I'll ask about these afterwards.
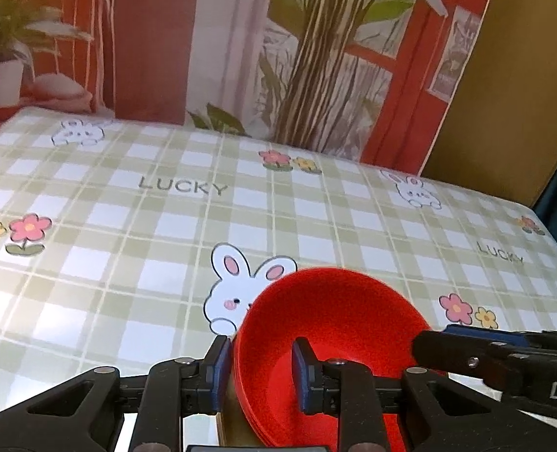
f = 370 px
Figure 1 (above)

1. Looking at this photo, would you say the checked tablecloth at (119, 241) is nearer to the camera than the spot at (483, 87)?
Yes.
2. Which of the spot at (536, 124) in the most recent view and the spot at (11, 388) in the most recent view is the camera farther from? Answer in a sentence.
Of the spot at (536, 124) in the most recent view and the spot at (11, 388) in the most recent view, the more distant from the viewpoint is the spot at (536, 124) in the most recent view.
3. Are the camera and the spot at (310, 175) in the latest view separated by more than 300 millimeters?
Yes.
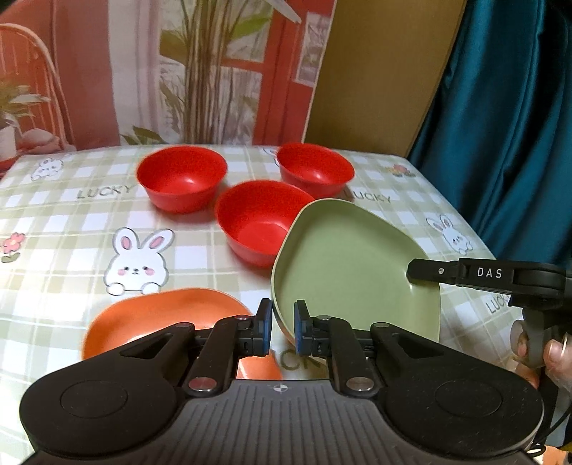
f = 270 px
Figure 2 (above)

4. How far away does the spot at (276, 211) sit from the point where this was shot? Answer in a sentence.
Along the camera's viewing axis, the spot at (276, 211) is 327 millimeters out.
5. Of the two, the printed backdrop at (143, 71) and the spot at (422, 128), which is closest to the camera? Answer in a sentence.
In this photo, of the printed backdrop at (143, 71) and the spot at (422, 128), the one closer to the camera is the printed backdrop at (143, 71).
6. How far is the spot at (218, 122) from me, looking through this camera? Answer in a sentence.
Seen from the camera, the spot at (218, 122) lies at a depth of 488 millimeters.
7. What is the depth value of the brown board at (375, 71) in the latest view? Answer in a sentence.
Relative to the camera, the brown board at (375, 71) in the latest view sits at a depth of 461 millimeters.
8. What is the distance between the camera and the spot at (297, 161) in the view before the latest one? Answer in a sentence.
From the lens, the spot at (297, 161) in the view before the latest one is about 474 millimeters away.
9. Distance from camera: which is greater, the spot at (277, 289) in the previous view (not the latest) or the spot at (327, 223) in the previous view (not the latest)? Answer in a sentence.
Comparing the spot at (327, 223) in the previous view (not the latest) and the spot at (277, 289) in the previous view (not the latest), the more distant object is the spot at (327, 223) in the previous view (not the latest).
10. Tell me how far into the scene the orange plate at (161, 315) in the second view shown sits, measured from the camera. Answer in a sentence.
The camera sees the orange plate at (161, 315) in the second view shown at a depth of 202 millimeters.
